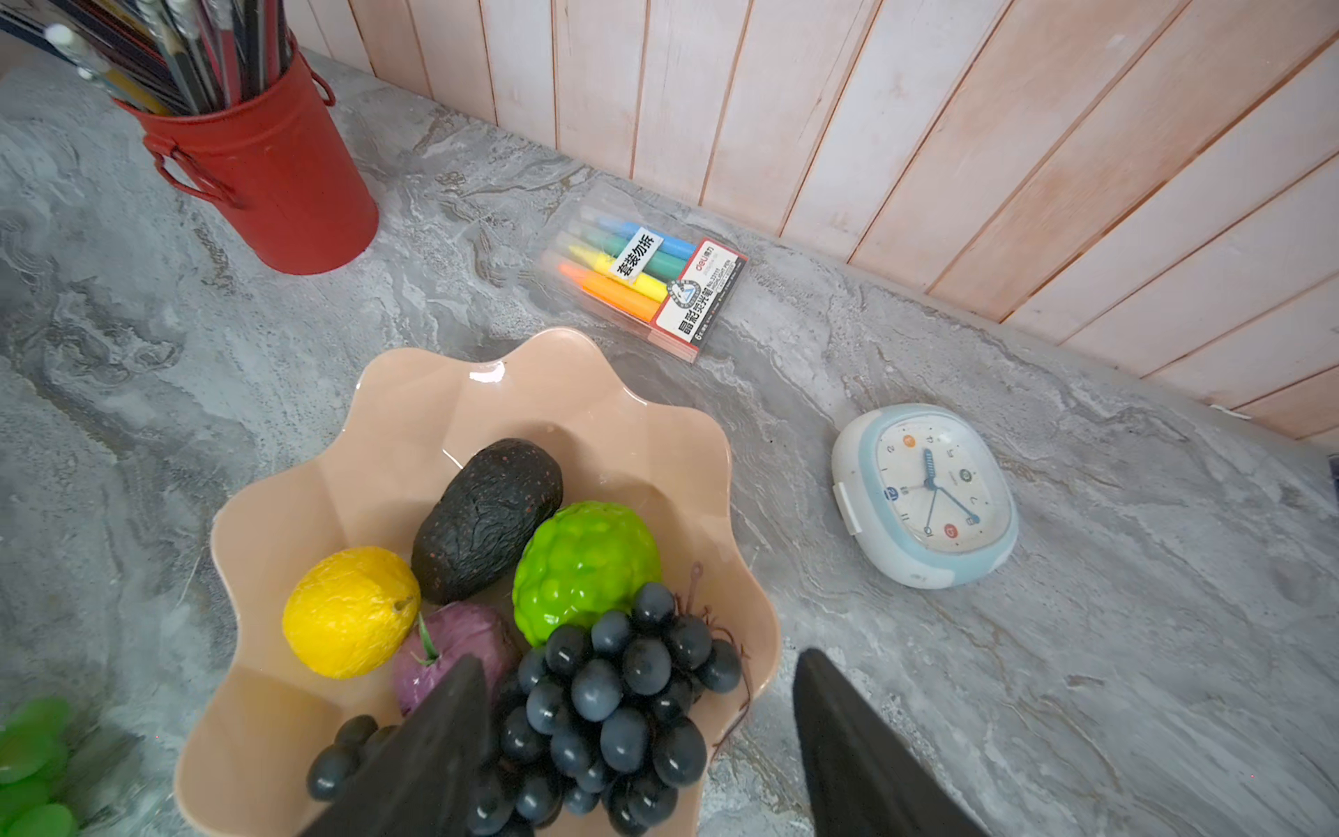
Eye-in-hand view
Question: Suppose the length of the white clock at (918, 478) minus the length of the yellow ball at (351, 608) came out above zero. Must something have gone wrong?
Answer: No.

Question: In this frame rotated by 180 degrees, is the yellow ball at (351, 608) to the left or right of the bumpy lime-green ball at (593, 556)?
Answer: Right.

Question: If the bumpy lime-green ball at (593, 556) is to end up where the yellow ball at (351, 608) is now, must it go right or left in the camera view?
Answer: Left.

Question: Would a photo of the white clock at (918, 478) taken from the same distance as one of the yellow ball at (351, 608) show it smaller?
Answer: No.

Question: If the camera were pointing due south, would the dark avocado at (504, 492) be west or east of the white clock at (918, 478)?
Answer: East.

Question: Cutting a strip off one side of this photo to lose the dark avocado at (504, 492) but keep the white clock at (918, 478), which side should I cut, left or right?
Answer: Left.

